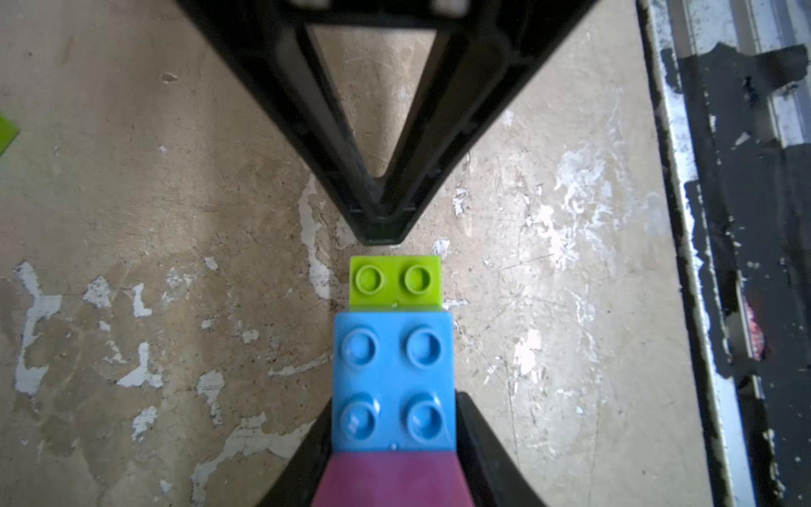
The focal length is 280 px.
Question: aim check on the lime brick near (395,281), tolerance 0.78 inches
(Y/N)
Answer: N.

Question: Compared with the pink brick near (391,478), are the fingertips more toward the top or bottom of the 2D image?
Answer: Top.

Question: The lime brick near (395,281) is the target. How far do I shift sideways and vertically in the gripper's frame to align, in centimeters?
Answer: 0.2 centimeters to the left and 3.7 centimeters up.

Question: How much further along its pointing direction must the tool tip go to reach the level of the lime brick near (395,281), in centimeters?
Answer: 1.7 centimeters.

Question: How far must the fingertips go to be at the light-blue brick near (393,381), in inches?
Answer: 1.2 inches.

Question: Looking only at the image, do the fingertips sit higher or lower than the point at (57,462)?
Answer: Higher.

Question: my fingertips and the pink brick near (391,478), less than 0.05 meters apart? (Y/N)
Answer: Y.

